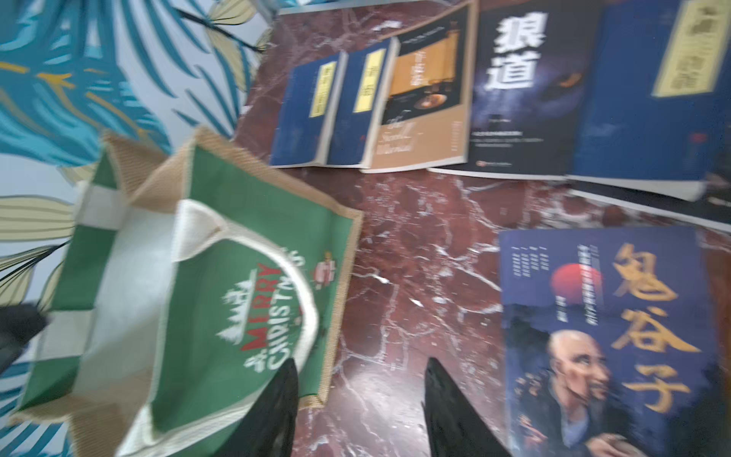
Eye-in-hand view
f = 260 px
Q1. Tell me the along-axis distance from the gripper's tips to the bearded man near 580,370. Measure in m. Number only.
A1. 0.094

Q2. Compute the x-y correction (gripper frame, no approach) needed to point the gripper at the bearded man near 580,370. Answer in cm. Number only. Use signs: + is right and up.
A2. (+20.3, -12.9)

